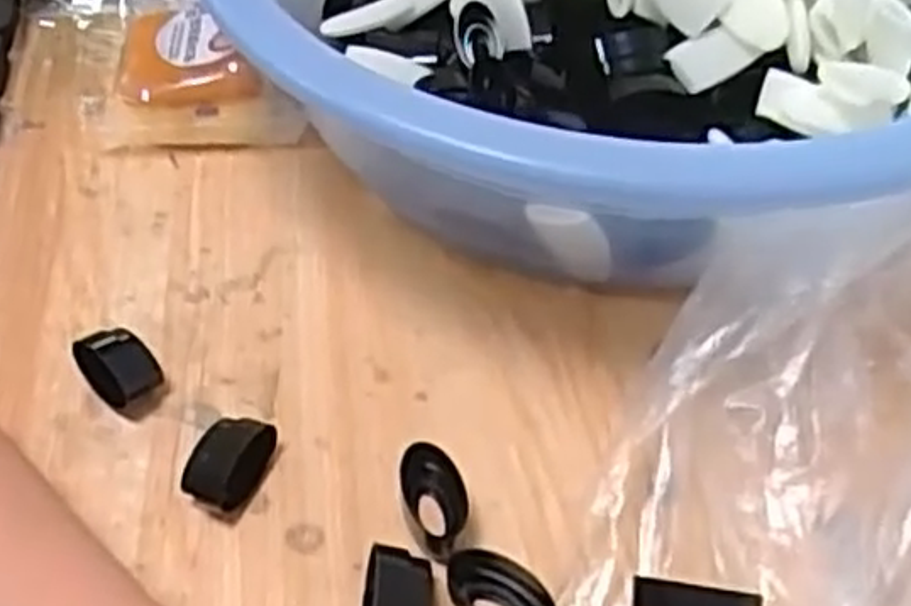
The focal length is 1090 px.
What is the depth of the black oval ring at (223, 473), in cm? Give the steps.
Endpoints: (255, 419), (207, 510)
Real span ≈ 3.4 cm
Apparent span = √((255 − 207)² + (510 − 419)²) = 103 px
Distance = focal length × real span / apparent span = 1090 × 3.4 / 103 = 36.0 cm
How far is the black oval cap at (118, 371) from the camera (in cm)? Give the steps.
Endpoints: (96, 332), (145, 406)
Real span ≈ 3.2 cm
Apparent span = √((145 − 96)² + (406 − 332)²) = 89 px
Distance = focal length × real span / apparent span = 1090 × 3.2 / 89 = 39.2 cm
